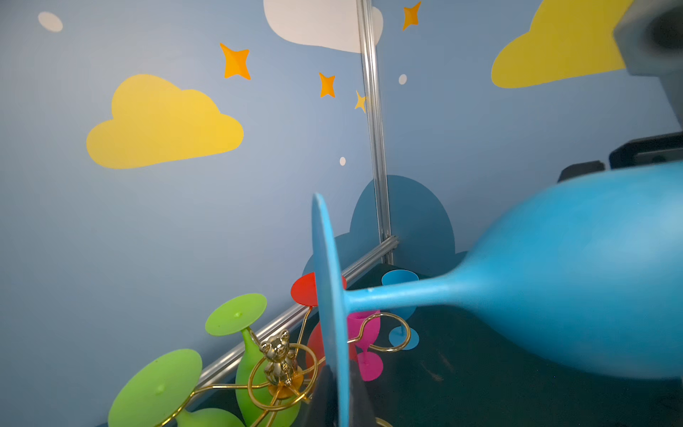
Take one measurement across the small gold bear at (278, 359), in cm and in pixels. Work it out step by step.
Actual size ≈ 4.1 cm
Edges: (273, 336), (284, 383)
Size in pixels = √((284 - 273)² + (383 - 336)²) = 48 px
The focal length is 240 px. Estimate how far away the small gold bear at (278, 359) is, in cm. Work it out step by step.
Depth = focal length · actual size / size in pixels = 240 · 4.1 / 48 = 20.5 cm
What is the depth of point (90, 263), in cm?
38.5
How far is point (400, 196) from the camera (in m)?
0.851
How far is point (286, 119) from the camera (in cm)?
58.3
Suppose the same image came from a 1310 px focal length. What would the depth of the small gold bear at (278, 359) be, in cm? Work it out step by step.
Depth = focal length · actual size / size in pixels = 1310 · 4.1 / 48 = 111.9 cm
